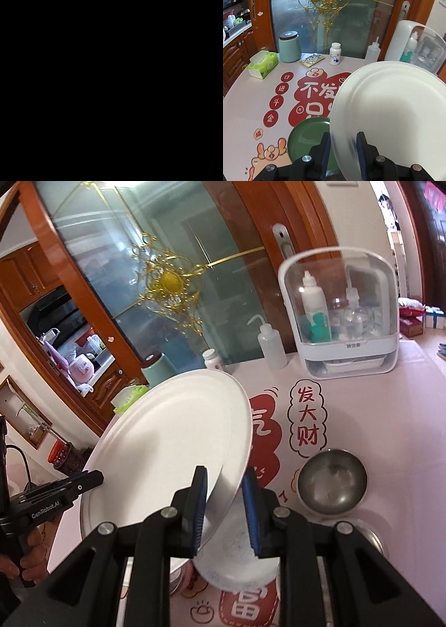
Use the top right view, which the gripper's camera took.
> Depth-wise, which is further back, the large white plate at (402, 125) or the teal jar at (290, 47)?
the teal jar
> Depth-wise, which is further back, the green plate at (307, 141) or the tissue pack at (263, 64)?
the tissue pack
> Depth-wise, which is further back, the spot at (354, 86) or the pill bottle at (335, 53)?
the pill bottle at (335, 53)
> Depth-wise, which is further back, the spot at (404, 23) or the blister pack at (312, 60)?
the blister pack at (312, 60)
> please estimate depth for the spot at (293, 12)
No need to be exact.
The spot at (293, 12) sits about 50 cm away.
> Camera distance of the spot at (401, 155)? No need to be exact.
That's 12 cm.
